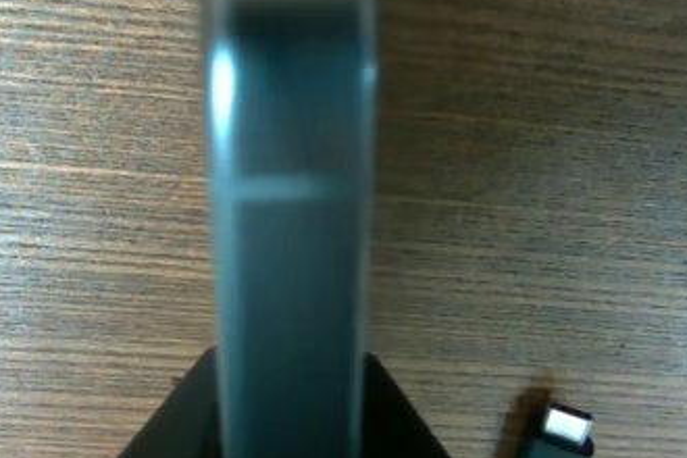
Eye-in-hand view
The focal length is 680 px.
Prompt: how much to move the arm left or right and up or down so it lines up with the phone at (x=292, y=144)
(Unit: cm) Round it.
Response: right by 0 and up by 5

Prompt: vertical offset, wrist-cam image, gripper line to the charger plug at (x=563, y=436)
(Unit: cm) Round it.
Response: down by 3

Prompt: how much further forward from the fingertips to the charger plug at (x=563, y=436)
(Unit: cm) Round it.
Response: 2

